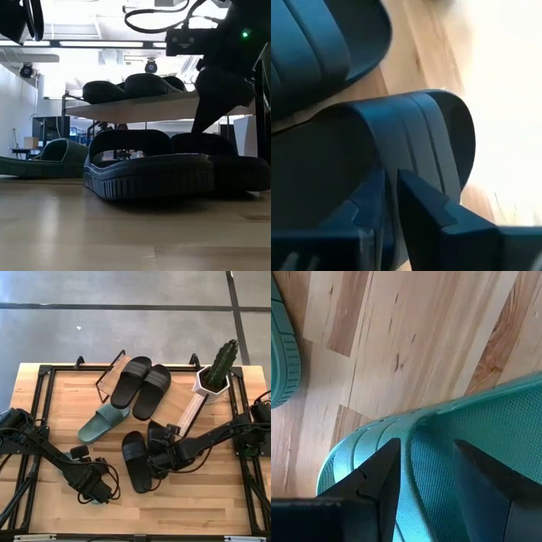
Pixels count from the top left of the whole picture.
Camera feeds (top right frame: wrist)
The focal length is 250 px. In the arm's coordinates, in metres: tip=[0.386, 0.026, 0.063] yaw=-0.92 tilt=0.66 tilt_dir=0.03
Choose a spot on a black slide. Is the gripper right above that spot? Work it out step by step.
Black slide: at (411, 143)
Going straight down, the gripper lands at: (343, 177)
Error right in the image ≈ 0.013 m
Error up in the image ≈ 0.017 m
Image right, in the arm's axes = (cos(yaw), sin(yaw)) = (cos(-0.92), sin(-0.92)) = (0.606, -0.796)
Image up, in the arm's axes = (-sin(yaw), cos(yaw)) = (0.796, 0.606)
Move = error right · image right + error up · image up = 0.013 · (0.606, -0.796) + 0.017 · (0.796, 0.606) = (0.021, 0.000) m
Goal = tip + move = (0.386, 0.026) + (0.021, 0.000) = (0.407, 0.026) m
Distance to move = √(0.021² + 0.000²) = 0.021 m
Lined up (within 0.02 m)? 0.021 ≥ 0.02, so no
